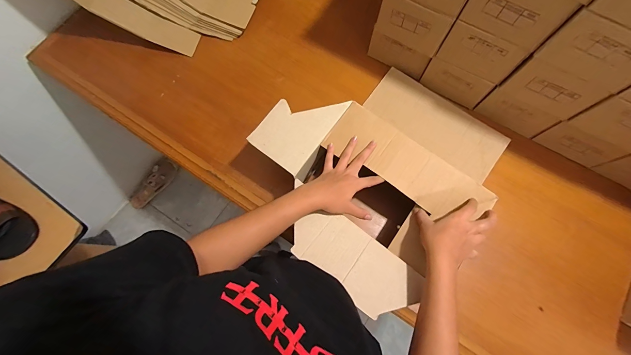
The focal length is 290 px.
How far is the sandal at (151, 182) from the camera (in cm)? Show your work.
Endpoints: (172, 160), (136, 208)
Real size: about 29.0 cm
Size in the image = sqrt((172 - 136)^2 + (208 - 160)^2) = 60 px
Depth = focal length * real size / size in the image = 290 * 29.0 / 60 = 140.2 cm
